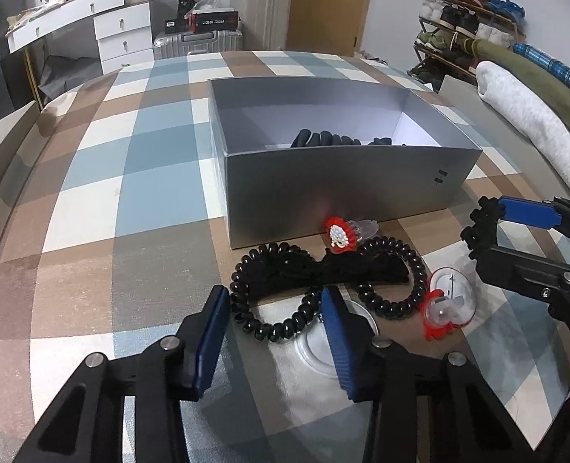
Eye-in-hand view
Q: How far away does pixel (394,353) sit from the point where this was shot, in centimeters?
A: 7.1 cm, roughly.
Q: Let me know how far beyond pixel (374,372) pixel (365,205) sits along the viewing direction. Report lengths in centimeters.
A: The gap is 8.4 cm.
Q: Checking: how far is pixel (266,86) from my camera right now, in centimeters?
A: I'd say 16.7 cm.
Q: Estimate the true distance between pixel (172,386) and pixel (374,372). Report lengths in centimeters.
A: It's about 5.9 cm.
